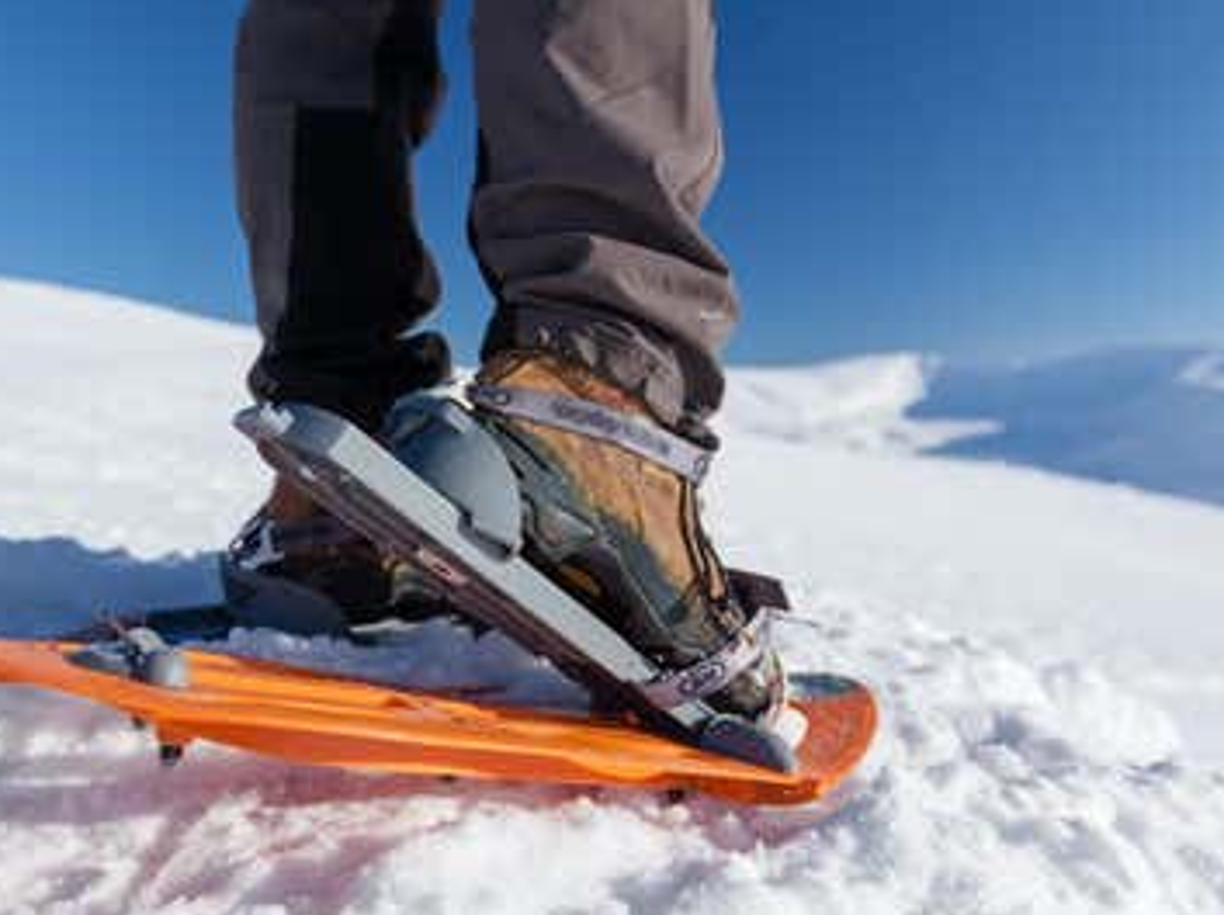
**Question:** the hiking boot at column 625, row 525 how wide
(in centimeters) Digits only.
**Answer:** 9.1

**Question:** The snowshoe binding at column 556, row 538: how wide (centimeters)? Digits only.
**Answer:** 12.2

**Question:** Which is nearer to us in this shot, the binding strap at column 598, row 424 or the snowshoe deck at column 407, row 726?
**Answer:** snowshoe deck

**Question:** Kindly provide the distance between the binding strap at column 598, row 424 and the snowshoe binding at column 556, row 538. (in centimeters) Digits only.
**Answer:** 5.9

